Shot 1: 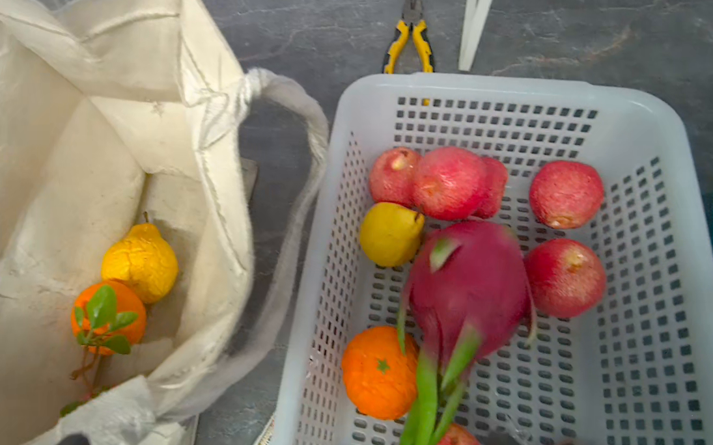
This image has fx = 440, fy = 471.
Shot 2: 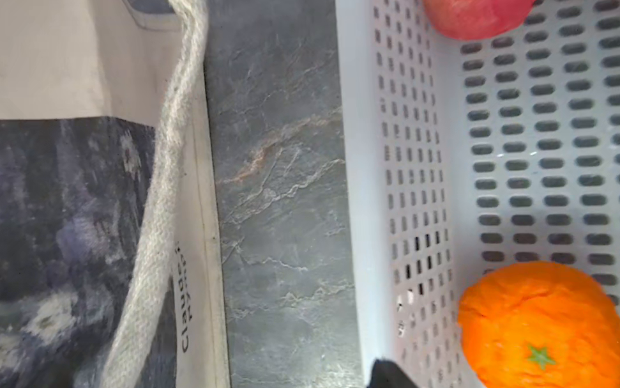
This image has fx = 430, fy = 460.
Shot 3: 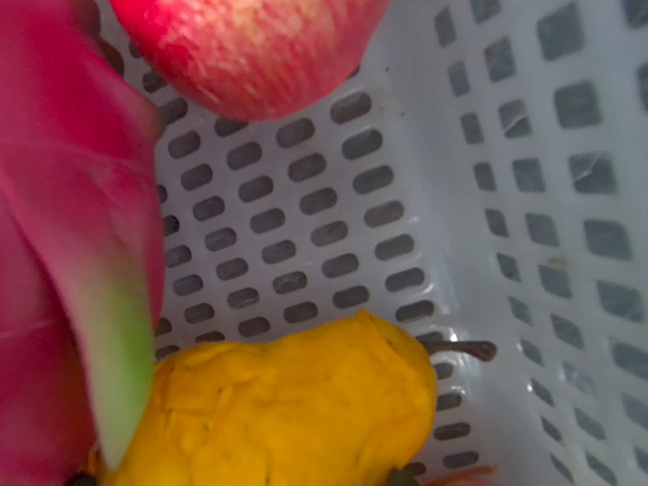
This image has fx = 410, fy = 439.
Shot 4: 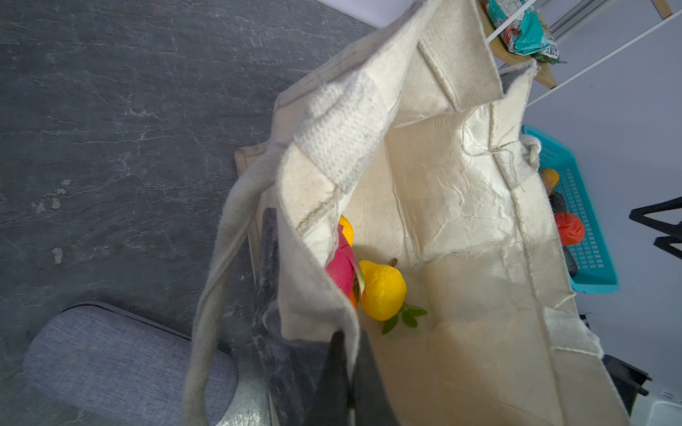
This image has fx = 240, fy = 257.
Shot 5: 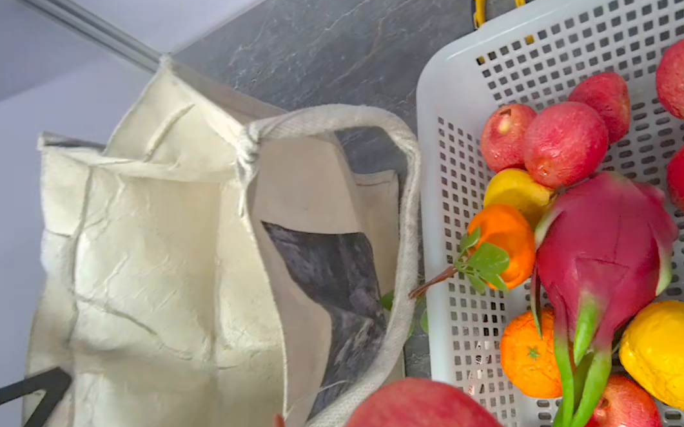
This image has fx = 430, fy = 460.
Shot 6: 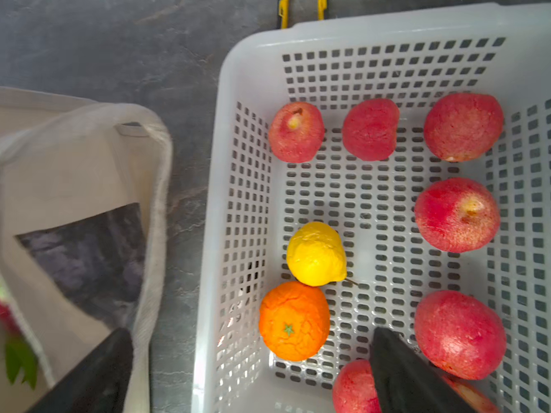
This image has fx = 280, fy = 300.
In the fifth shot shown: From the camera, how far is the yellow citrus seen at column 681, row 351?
roughly 22.6 cm

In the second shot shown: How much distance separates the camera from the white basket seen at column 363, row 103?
roughly 19.8 cm

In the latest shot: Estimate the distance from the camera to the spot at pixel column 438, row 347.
roughly 24.0 cm

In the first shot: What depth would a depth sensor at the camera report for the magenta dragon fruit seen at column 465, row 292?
roughly 33.2 cm

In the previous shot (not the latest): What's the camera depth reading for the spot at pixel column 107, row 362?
roughly 39.6 cm

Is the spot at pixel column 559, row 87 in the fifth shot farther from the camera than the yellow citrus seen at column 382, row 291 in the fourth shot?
yes

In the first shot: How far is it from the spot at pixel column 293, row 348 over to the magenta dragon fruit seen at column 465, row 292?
roughly 12.9 cm

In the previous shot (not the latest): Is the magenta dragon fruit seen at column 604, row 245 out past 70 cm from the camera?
no

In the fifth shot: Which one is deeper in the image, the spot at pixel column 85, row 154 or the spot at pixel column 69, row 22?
the spot at pixel column 69, row 22

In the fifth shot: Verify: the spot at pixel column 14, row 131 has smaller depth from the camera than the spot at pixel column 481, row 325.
no

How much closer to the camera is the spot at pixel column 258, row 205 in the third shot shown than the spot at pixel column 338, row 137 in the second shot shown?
18.8 cm

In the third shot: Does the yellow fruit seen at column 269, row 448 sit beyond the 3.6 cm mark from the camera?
yes

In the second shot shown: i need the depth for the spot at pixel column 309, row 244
roughly 31.9 cm

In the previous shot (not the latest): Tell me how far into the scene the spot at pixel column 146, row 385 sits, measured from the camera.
roughly 40.6 cm

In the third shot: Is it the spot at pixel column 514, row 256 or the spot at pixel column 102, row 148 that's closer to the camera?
the spot at pixel column 102, row 148

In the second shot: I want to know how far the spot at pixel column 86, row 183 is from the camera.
roughly 20.0 cm

